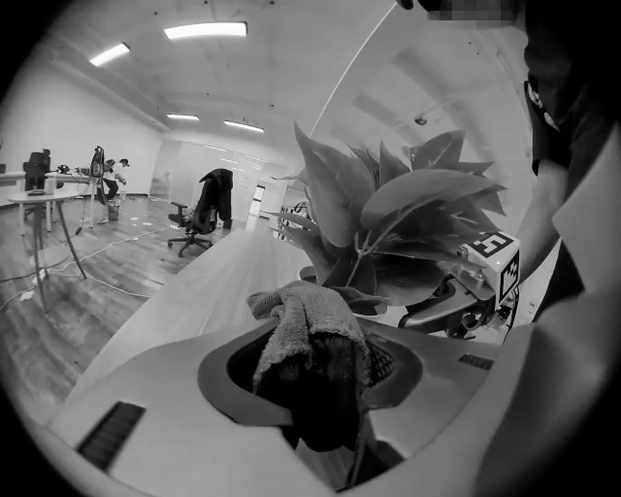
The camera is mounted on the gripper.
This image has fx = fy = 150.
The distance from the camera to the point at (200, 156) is 3.64 meters.
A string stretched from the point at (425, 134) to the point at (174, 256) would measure 5.16 meters.
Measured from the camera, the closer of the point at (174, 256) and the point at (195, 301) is the point at (195, 301).
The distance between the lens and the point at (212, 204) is 1.55 meters.
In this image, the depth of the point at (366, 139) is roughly 3.51 meters.
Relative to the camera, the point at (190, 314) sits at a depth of 0.16 meters.
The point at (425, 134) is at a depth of 2.34 meters.
